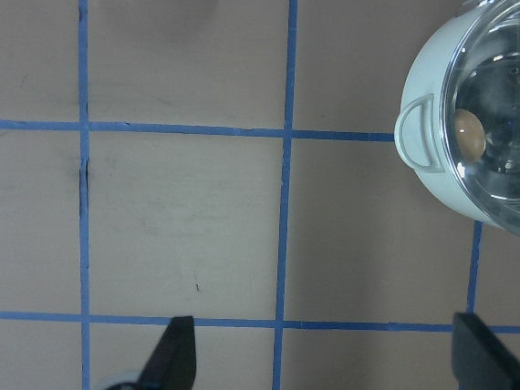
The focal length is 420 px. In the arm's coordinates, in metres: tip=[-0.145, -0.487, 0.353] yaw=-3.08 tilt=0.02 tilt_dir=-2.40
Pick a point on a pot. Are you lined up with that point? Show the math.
Pot: pixel (486, 129)
Where the gripper would land: (293, 192)
Offset right in the picture ≈ 0.217 m
Offset up in the picture ≈ 0.074 m
Picture right, in the arm's axes = (cos(yaw), sin(yaw)) = (cos(-3.08), sin(-3.08)) = (-0.998, -0.062)
Picture up, in the arm's axes = (-sin(yaw), cos(yaw)) = (0.062, -0.998)
Move = offset right × picture right + offset up × picture up = 0.217 × (-0.998, -0.062) + 0.074 × (0.062, -0.998) = (-0.212, -0.087) m
Goal = tip + move = (-0.145, -0.487) + (-0.212, -0.087) = (-0.357, -0.574) m
Distance to move = √((-0.212)² + (-0.087)²) = 0.229 m
Lined up (within 0.02 m)? 0.229 ≥ 0.02, so no
